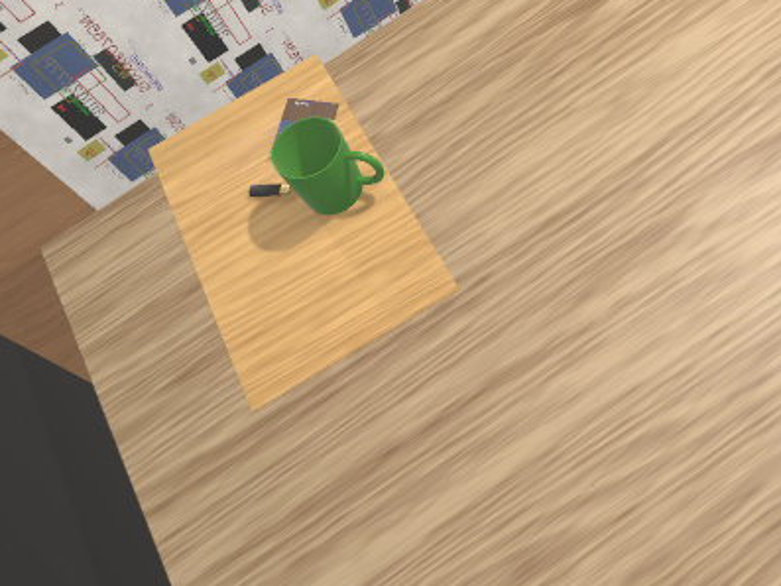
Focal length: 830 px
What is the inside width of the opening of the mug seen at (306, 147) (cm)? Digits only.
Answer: 8.1
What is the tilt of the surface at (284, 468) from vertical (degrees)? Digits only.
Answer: 90
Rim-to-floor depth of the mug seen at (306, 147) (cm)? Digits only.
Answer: 8.6
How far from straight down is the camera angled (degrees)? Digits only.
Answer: 31
